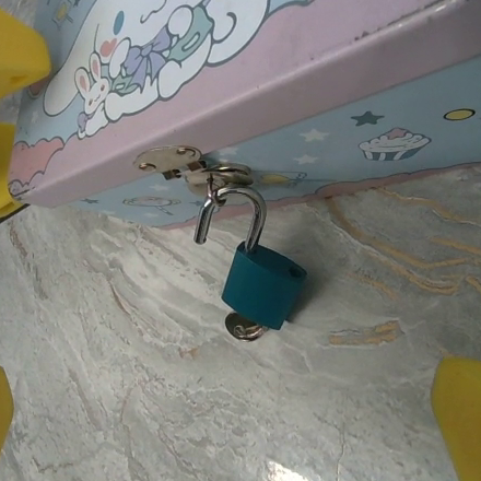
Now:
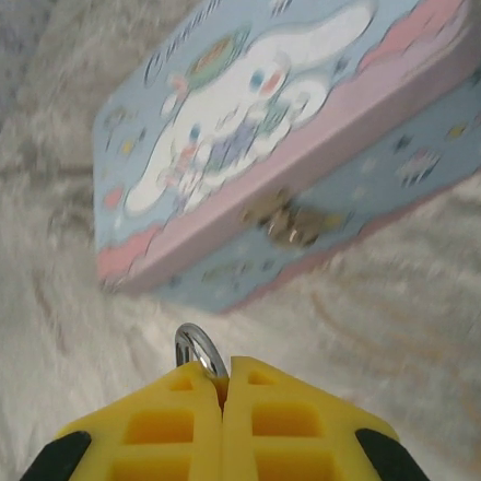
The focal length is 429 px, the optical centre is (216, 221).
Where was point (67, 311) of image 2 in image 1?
[42, 250]
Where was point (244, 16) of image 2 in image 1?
out of view
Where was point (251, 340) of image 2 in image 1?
hidden
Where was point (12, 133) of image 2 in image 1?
out of view
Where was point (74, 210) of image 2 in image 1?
hidden
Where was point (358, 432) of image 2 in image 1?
on the gripper
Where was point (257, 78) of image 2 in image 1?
out of view
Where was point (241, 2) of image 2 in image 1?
out of view
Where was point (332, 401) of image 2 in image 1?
on the gripper
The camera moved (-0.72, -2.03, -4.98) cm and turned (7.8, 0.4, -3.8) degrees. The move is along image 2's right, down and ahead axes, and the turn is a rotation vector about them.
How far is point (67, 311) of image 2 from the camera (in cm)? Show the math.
In image 1: (42, 250)
Lens distortion: small
With the camera's turn undone = (42, 250) rotated by (-7.8, -0.4, 3.8) degrees = (32, 298)
Shift in x = 32 - 67 = -35 px
Pixels from centre = 32 - 216 = -184 px
Depth = (focal length * move right - pixels from centre * move ahead) / shift = (429 * (-0.72) - (-184) * (-4.98)) / (-35) = (-308.88 - 916.32) / (-35) = -1225.2 / (-35) = 35.0 cm
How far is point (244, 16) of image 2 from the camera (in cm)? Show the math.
In image 1: out of view, so can't triangulate
Depth ~ 18.8 cm
